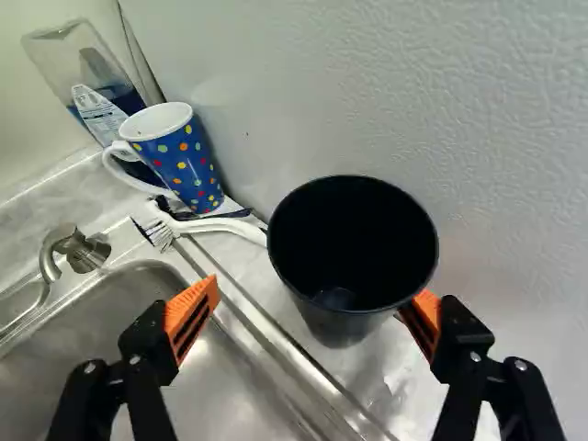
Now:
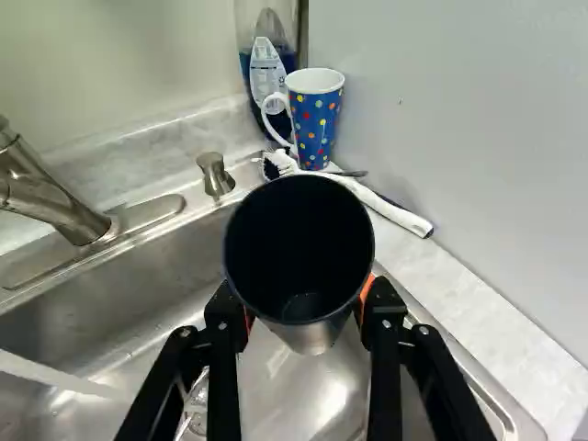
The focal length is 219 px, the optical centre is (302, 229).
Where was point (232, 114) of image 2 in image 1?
[93, 169]
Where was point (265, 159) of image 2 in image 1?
[131, 218]
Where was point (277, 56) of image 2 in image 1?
[106, 101]
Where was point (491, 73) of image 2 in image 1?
[298, 94]
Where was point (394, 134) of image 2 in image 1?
[258, 167]
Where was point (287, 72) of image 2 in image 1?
[128, 115]
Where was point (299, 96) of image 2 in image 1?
[134, 144]
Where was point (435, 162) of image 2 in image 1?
hidden
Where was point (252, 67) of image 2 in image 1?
[84, 118]
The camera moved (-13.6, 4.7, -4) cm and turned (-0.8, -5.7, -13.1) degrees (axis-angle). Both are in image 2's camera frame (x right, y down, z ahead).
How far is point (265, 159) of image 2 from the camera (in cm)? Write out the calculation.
Same point in image 1: (131, 218)
Lens distortion: small
Without the rotation = (131, 218) rotated by (0.8, 5.7, 13.1) degrees = (170, 182)
Disparity in x = 170 - 265 = -95 px
Pixels from centre = 170 - 302 = -132 px
Depth = (focal length × move right - pixels from centre × move ahead) / disparity = (219 × (-13.6) - (-132) × (-4)) / (-95) = (-2978.4 - 528) / (-95) = -3506.4 / (-95) = 36.9 cm
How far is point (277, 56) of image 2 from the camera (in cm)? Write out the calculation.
Same point in image 1: (106, 101)
Lens distortion: small
Without the rotation = (106, 101) rotated by (0.8, 5.7, 13.1) degrees = (172, 70)
Disparity in x = 172 - 277 = -105 px
Pixels from centre = 172 - 302 = -130 px
Depth = (focal length × move right - pixels from centre × move ahead) / disparity = (219 × (-13.6) - (-130) × (-4)) / (-105) = (-2978.4 - 520) / (-105) = -3498.4 / (-105) = 33.3 cm
